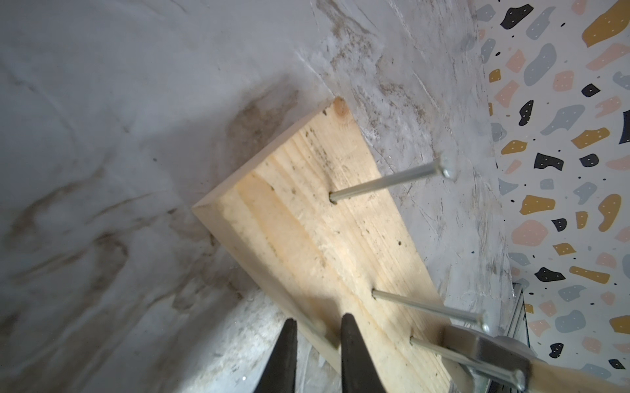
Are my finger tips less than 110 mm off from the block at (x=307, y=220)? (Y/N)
Y.
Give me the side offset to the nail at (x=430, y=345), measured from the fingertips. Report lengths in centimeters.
7.0 to the right
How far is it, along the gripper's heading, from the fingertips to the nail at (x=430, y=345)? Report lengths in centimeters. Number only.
1.9
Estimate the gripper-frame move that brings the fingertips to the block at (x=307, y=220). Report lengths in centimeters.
0.2 to the left; 4.3 up; 1.3 forward
